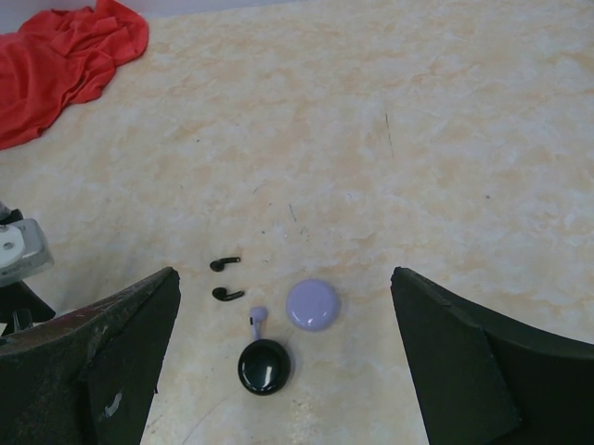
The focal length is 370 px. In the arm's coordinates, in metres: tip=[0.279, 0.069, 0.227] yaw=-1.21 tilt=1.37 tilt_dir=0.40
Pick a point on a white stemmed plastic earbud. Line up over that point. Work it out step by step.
White stemmed plastic earbud: at (258, 312)
Spot straight below the gripper: (341, 355)
Error right in the image ≈ -0.079 m
Error up in the image ≈ 0.043 m
Image right, in the arm's axes = (cos(yaw), sin(yaw)) = (cos(-1.21), sin(-1.21)) = (0.353, -0.936)
Image up, in the arm's axes = (-sin(yaw), cos(yaw)) = (0.936, 0.353)
Move = error right * image right + error up * image up = -0.079 * (0.353, -0.936) + 0.043 * (0.936, 0.353) = (0.012, 0.089) m
Target = tip + move = (0.279, 0.069) + (0.012, 0.089) = (0.291, 0.158) m
Length of the move = sqrt(0.012^2 + 0.089^2) = 0.090 m
Lined up before moving (within 0.02 m)? 0.090 >= 0.02, so no
